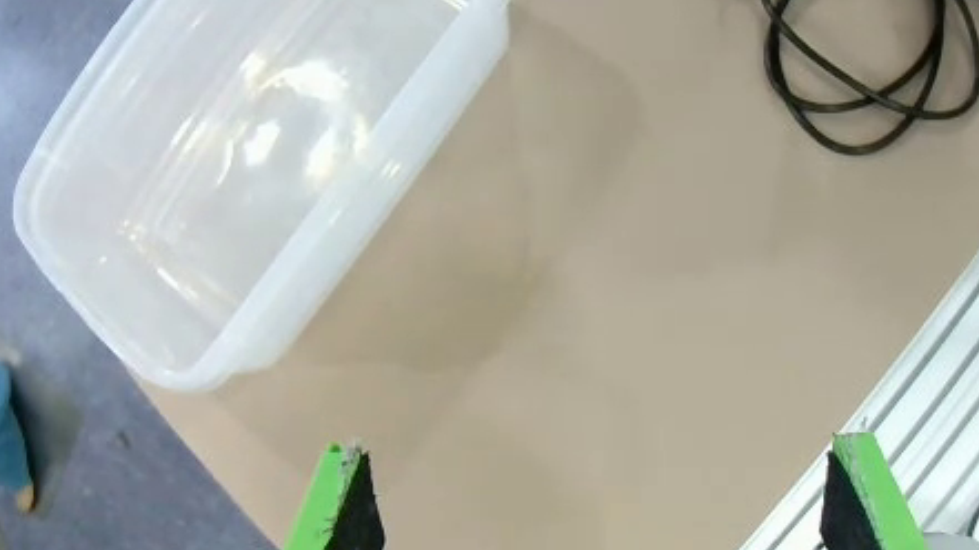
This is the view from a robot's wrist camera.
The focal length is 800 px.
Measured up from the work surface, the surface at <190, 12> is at 2.7 in.
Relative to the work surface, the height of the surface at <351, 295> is 0.0 in.
